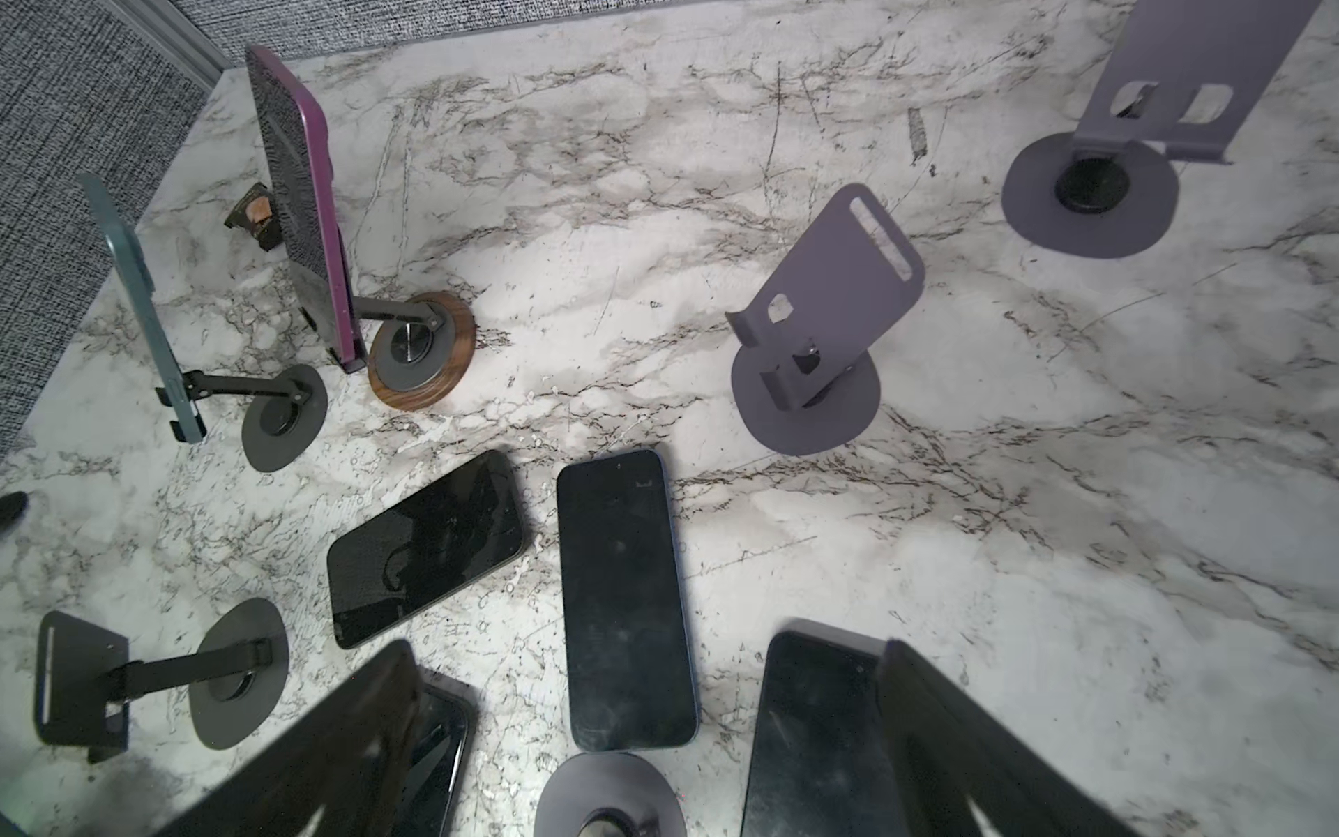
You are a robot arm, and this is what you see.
[request] The black phone at <630, 664> narrower than 3 cm? True or false?
[reply] false
[request] Does the purple phone at <295, 134> have to move left or right to be centred horizontally in the picture?
[reply] right
[request] From the camera's view, to reach the dark stand at <225, 669>, which way must the black phone at <630, 664> travel horizontally?
[reply] left
[request] Which way in the image, up or down, should the robot move the black phone at <630, 664> to put it at the purple phone at <295, 134>?
[reply] up
[request] Which direction on screen, down or up, brings the purple phone at <295, 134> to the dark stand at <225, 669>?
[reply] down
